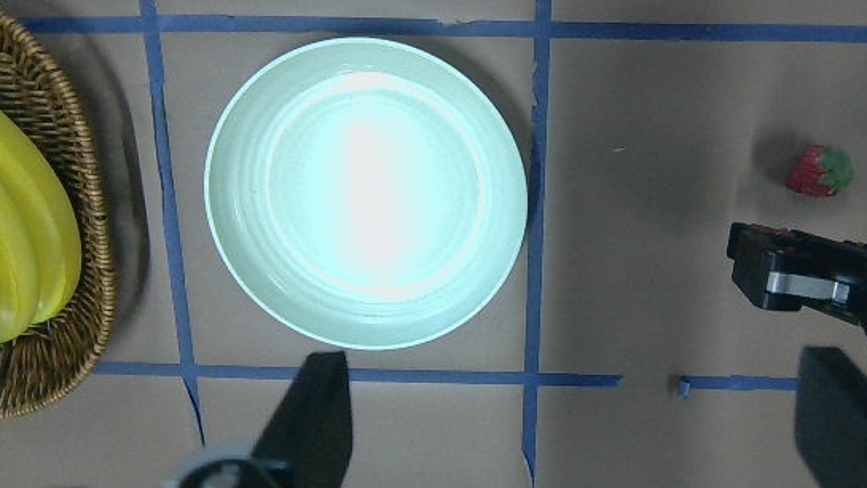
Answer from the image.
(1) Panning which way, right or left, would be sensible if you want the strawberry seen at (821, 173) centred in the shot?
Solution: right
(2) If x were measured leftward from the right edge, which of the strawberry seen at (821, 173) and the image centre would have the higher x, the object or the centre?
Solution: the centre
